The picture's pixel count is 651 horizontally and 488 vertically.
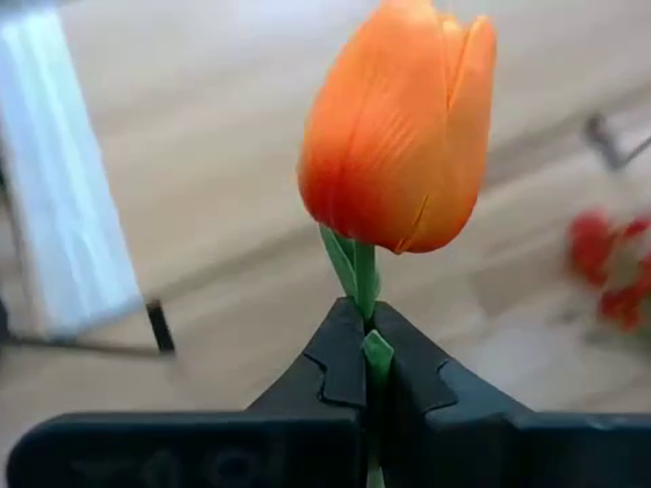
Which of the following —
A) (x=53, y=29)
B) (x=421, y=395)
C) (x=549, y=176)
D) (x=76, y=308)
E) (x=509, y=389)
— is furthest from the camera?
(x=549, y=176)

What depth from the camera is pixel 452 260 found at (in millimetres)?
347

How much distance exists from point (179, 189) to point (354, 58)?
0.501 feet

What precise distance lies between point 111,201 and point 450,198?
18.3 centimetres

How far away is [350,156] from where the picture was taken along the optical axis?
81 mm

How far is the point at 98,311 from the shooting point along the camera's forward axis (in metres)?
0.199

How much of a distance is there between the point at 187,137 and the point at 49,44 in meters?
0.104

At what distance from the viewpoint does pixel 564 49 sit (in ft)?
0.747

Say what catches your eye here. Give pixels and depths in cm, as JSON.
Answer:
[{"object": "orange tulip", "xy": [396, 125], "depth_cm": 7.9}]

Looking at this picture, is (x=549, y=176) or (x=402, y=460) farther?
(x=549, y=176)

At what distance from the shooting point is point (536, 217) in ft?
1.159

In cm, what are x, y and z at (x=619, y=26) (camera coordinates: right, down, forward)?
(15.5, -11.5, 23.0)

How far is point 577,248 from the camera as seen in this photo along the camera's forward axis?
339mm

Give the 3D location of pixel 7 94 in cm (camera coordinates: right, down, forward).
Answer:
(-17.1, -8.0, 23.5)

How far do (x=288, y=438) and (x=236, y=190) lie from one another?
188mm

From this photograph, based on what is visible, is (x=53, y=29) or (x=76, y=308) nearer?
(x=76, y=308)

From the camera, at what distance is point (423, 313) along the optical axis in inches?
13.21

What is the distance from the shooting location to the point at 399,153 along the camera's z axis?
7.9 centimetres
